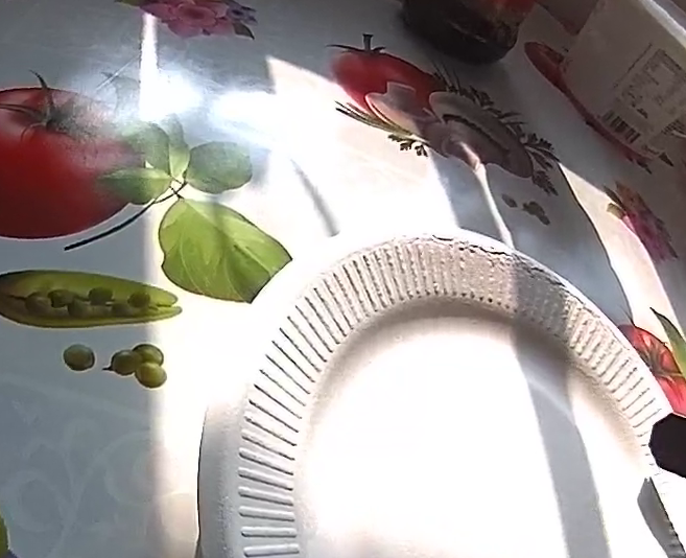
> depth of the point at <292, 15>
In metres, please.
0.293 m
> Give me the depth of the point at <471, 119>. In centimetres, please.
30.0 cm
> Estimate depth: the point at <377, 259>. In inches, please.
7.2 in
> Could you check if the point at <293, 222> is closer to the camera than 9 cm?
No
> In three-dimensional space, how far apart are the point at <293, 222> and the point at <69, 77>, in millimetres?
96 mm
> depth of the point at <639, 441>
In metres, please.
0.203 m
